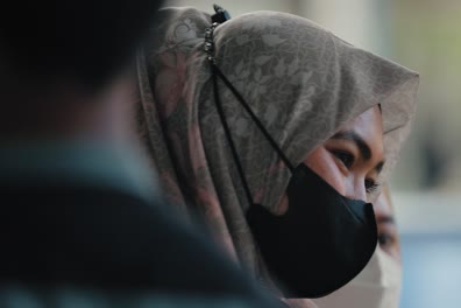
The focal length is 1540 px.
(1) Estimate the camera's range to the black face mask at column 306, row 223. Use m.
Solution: 1.349 m.
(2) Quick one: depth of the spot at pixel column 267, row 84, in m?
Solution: 1.351 m.
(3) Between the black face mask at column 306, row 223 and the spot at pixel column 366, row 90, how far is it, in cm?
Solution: 13.5 cm.
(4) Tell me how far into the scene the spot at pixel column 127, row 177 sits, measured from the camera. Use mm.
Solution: 887 mm.
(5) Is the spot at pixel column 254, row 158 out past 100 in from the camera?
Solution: Nope.
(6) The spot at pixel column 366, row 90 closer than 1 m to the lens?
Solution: Nope.
